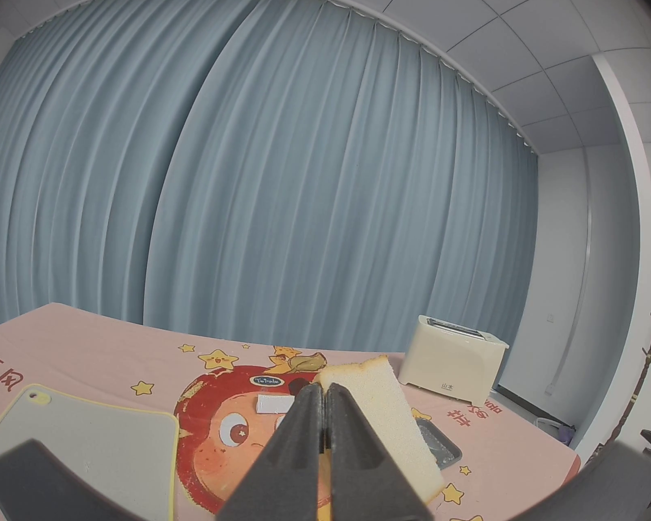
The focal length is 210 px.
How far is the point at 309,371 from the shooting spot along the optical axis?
0.430 meters

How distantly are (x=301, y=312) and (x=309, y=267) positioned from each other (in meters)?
0.233

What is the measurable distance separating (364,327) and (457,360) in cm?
81.4

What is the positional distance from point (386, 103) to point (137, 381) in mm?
1600

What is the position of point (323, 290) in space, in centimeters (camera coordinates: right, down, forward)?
(-0.9, 14.9, 106.3)

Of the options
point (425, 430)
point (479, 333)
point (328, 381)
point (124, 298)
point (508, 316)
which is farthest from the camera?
point (508, 316)

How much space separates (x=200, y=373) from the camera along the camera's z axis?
0.318 meters

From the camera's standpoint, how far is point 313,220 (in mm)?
1021

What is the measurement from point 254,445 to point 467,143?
78.86 inches

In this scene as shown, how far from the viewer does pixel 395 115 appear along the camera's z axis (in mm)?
1134

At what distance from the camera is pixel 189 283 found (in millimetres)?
858

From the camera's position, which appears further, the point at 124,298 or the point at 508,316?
the point at 508,316

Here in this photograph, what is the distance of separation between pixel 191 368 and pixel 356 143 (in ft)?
3.887

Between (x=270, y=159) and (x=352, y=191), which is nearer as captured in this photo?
(x=270, y=159)

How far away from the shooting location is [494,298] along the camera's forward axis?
1.534 m

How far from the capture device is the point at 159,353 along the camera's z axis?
32.6 centimetres

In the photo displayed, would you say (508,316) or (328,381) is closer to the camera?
(328,381)

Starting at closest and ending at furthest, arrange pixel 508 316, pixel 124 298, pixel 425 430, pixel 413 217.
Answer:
1. pixel 425 430
2. pixel 124 298
3. pixel 413 217
4. pixel 508 316

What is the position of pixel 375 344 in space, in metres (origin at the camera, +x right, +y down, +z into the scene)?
(0.309, 0.510, 1.216)

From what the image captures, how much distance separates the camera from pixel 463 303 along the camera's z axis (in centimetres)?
141.4

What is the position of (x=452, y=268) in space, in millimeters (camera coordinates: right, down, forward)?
(884, 39, 1348)

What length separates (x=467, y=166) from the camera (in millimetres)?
1347

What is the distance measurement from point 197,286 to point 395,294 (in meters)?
1.070
